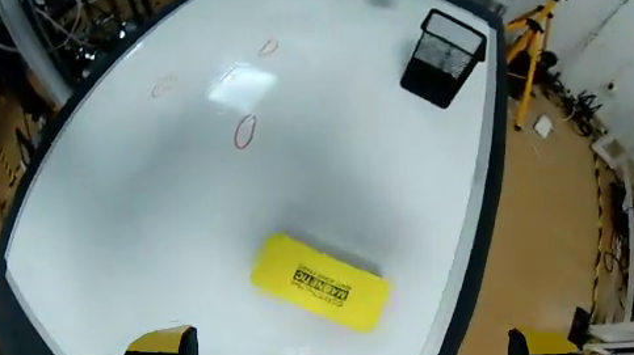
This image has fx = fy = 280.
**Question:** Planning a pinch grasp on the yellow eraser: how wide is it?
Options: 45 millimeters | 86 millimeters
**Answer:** 45 millimeters

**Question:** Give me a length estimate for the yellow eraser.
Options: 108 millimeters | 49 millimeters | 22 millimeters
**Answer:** 108 millimeters

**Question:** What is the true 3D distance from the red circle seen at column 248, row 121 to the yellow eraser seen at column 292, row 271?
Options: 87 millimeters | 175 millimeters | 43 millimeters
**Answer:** 175 millimeters

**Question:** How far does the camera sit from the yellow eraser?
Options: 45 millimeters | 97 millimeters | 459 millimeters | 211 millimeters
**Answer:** 211 millimeters

